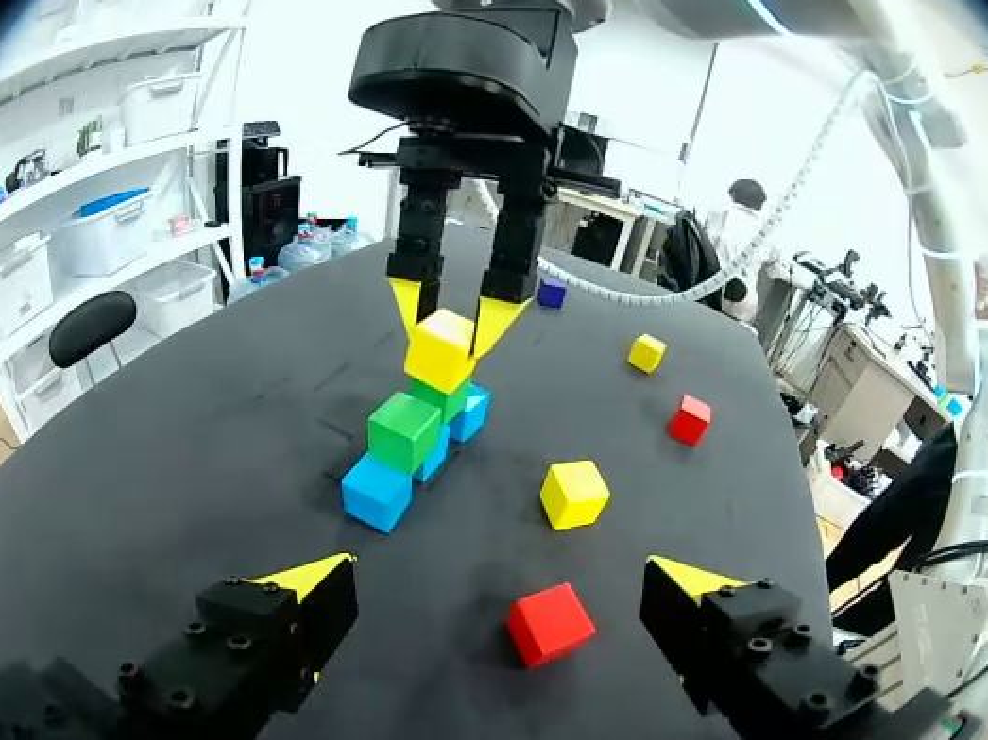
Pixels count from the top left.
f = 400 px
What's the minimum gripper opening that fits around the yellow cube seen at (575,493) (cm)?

4.2 cm

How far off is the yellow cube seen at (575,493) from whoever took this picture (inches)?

9.1 in

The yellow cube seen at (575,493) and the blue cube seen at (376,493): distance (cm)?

11.5 cm

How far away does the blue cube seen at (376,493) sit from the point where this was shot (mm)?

205 mm

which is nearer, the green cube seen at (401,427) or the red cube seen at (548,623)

the red cube

